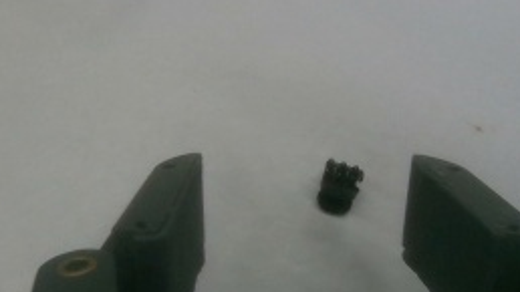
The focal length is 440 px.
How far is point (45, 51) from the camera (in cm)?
16.1
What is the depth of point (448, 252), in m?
0.080
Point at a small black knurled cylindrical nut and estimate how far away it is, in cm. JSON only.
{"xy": [341, 176], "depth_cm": 12.6}
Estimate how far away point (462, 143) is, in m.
0.146
